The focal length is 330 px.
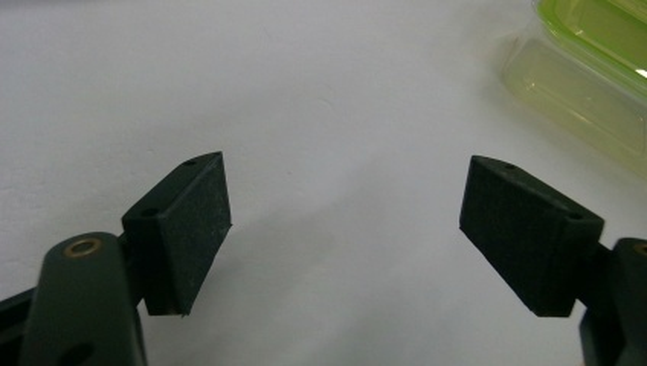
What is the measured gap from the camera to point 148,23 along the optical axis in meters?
0.164

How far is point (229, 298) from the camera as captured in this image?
0.113 m

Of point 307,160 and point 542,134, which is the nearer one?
point 307,160

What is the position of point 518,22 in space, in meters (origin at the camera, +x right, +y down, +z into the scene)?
(0.164, -0.136, 0.277)

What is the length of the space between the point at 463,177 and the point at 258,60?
0.402 ft

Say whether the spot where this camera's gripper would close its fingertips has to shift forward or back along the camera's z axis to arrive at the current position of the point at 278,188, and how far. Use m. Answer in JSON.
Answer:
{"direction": "forward", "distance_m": 0.031}

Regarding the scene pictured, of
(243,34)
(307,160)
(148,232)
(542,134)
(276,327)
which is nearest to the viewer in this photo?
(148,232)

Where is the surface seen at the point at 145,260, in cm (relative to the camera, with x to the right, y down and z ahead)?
(-3.7, 1.6, 6.8)

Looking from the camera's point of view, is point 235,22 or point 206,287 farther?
point 235,22

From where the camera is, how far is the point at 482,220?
9.5 cm

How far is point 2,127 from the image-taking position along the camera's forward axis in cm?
12.0

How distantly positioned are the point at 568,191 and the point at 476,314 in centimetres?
10.8

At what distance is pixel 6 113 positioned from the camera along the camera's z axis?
0.123 metres

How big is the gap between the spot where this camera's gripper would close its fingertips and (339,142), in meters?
0.055

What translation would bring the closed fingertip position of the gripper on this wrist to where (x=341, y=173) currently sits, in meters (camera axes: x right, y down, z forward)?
(0.003, 0.000, 0.044)

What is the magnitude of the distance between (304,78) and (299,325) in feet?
0.397

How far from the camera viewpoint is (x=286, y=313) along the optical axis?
4.54 inches

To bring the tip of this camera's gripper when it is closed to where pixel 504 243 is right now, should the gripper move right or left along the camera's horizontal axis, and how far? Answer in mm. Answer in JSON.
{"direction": "right", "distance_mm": 43}

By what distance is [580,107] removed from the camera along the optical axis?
21.6 centimetres

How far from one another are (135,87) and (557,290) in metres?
0.166

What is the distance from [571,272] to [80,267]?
10.1 cm

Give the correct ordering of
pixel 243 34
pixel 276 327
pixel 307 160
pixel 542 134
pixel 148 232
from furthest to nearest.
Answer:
pixel 542 134
pixel 243 34
pixel 307 160
pixel 276 327
pixel 148 232

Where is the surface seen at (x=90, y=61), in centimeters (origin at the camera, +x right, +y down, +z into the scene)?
(-10.2, -5.3, 14.4)

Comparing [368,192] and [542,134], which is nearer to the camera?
[368,192]

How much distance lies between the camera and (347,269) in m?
0.130

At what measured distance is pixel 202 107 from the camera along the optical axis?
14.8cm

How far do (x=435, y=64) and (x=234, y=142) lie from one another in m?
0.144
